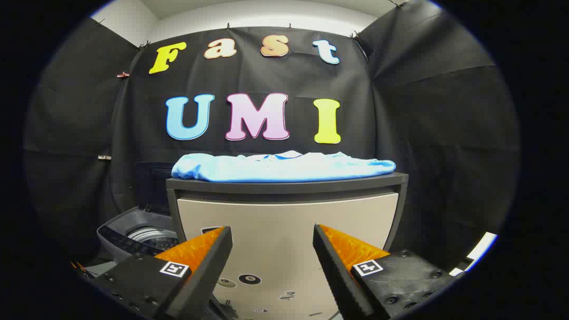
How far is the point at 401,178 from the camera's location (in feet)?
0.781

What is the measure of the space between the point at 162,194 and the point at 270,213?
54.3cm

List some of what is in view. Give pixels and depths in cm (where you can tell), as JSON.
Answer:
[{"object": "blue clothes", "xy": [280, 167]}, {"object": "cabinet", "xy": [286, 212], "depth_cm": 23.4}]

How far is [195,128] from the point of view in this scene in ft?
2.956

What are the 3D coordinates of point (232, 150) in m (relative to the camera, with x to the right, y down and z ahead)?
(-0.294, -0.062, 0.935)

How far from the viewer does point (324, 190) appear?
0.769 ft

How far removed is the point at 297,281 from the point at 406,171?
86.1 centimetres

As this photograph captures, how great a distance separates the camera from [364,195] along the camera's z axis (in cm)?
24.3

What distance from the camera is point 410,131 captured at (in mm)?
742

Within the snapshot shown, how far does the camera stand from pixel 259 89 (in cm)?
94.4

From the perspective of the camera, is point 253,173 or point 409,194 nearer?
point 253,173

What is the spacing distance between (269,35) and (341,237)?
1.397 m

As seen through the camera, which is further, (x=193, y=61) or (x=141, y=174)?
(x=193, y=61)

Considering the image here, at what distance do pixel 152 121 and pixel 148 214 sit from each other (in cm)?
73.5

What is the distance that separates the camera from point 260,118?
3.110ft

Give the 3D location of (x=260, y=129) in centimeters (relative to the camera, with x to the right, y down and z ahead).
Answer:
(-13.5, -19.5, 94.9)

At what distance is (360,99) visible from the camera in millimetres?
968

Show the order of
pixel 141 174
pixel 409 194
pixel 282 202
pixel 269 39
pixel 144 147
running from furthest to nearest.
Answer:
pixel 269 39
pixel 144 147
pixel 409 194
pixel 141 174
pixel 282 202
